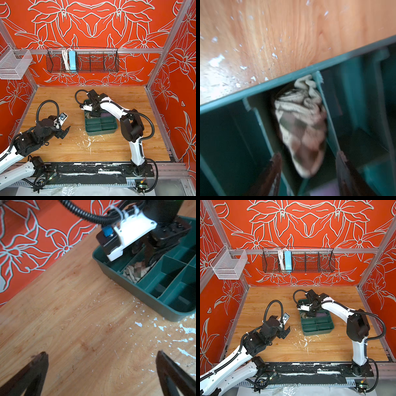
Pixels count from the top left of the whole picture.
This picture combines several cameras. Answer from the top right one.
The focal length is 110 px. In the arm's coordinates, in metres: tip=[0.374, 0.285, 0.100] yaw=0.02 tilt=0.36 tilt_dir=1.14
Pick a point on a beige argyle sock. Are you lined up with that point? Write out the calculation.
Beige argyle sock: at (302, 122)
Spot straight below the gripper: (305, 144)
Error right in the picture ≈ -0.004 m
Error up in the picture ≈ 0.023 m
Picture right, in the arm's axes = (cos(yaw), sin(yaw)) = (cos(0.02), sin(0.02)) = (1.000, 0.020)
Picture up, in the arm's axes = (-sin(yaw), cos(yaw)) = (-0.020, 1.000)
Move = error right × picture right + error up × picture up = -0.004 × (1.000, 0.020) + 0.023 × (-0.020, 1.000) = (-0.004, 0.023) m
New position = tip + move = (0.374, 0.285) + (-0.004, 0.023) = (0.370, 0.308) m
Distance to move = √((-0.004)² + 0.023²) = 0.023 m
Lined up (within 0.02 m)? 0.023 ≥ 0.02, so no
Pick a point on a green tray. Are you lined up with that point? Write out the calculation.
Green tray: at (275, 81)
Spot straight below the gripper: (305, 144)
Error right in the picture ≈ -0.025 m
Error up in the picture ≈ 0.062 m
Picture right, in the arm's axes = (cos(yaw), sin(yaw)) = (cos(0.02), sin(0.02)) = (1.000, 0.020)
Picture up, in the arm's axes = (-sin(yaw), cos(yaw)) = (-0.020, 1.000)
Move = error right × picture right + error up × picture up = -0.025 × (1.000, 0.020) + 0.062 × (-0.020, 1.000) = (-0.026, 0.061) m
New position = tip + move = (0.374, 0.285) + (-0.026, 0.061) = (0.348, 0.346) m
Distance to move = √((-0.026)² + 0.061²) = 0.066 m
Lined up (within 0.02 m)? 0.066 ≥ 0.02, so no
